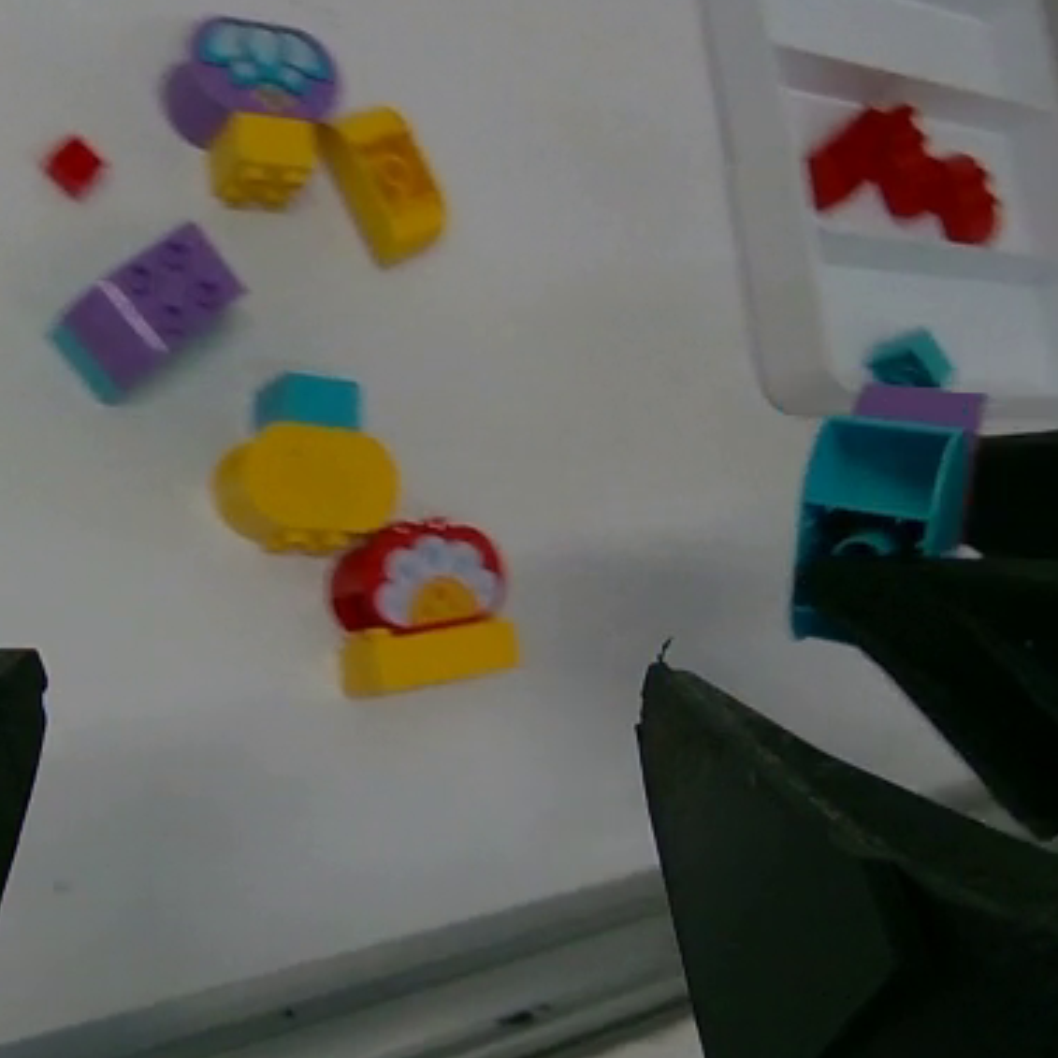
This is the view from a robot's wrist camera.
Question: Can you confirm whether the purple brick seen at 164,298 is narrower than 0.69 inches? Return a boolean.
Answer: false

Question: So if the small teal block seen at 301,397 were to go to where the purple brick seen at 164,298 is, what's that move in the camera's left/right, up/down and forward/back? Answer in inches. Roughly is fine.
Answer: 2 to the left, 1 up, 1 back

